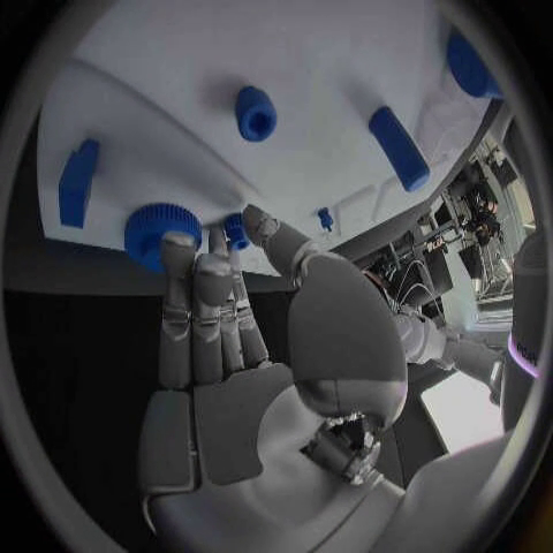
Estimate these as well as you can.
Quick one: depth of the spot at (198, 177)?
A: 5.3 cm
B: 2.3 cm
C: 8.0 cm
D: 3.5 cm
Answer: C
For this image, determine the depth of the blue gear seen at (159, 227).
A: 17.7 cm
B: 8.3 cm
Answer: B
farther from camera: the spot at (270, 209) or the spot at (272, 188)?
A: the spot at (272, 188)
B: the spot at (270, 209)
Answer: B
